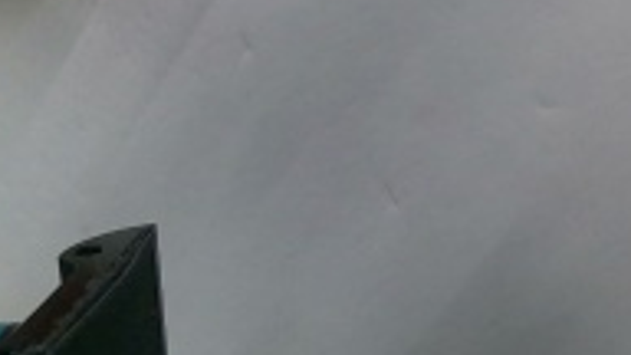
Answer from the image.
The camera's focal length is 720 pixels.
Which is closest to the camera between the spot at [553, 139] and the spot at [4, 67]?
The spot at [553, 139].

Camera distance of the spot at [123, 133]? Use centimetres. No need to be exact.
It's about 16 cm away.

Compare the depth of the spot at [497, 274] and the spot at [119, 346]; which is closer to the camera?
Looks like the spot at [119, 346].

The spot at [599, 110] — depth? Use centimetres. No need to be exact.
Approximately 13 cm.

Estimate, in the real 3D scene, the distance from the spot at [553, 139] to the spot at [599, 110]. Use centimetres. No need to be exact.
About 1 cm apart.

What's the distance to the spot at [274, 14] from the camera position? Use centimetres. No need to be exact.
I'd estimate 15 cm.

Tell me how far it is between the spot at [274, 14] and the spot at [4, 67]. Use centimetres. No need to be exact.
Around 6 cm.

